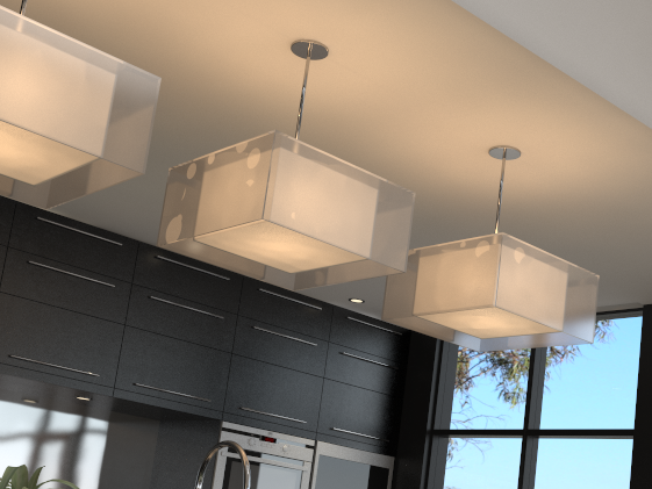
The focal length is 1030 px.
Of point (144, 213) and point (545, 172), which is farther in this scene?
point (144, 213)

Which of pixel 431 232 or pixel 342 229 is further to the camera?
pixel 431 232

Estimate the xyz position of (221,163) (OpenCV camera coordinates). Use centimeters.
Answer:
(-30, -23, 300)

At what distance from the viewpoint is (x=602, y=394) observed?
579 cm

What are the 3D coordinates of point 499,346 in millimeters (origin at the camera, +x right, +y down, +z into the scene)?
(676, 399, 3974)

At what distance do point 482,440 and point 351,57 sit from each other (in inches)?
144

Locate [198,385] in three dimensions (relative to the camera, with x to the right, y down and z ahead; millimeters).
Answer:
(-732, 805, 5840)

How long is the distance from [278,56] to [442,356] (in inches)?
148

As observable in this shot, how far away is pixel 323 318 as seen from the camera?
651cm

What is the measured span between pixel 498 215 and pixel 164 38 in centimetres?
134

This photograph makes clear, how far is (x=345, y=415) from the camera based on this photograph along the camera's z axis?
6.52 meters

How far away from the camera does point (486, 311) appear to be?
353 centimetres

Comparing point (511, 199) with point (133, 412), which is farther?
point (133, 412)

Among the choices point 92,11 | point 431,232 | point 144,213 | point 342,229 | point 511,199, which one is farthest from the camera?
point 144,213

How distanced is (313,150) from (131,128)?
22.4 inches

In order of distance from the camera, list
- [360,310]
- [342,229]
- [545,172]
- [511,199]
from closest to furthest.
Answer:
[342,229] → [545,172] → [511,199] → [360,310]

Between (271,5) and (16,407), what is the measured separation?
11.7 feet

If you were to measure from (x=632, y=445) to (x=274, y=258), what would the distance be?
303cm

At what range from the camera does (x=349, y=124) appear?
3.84 meters

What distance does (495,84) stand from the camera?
337 cm

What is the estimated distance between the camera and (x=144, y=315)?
18.6 ft

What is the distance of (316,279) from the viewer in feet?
11.1

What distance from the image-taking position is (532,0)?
3.18 meters
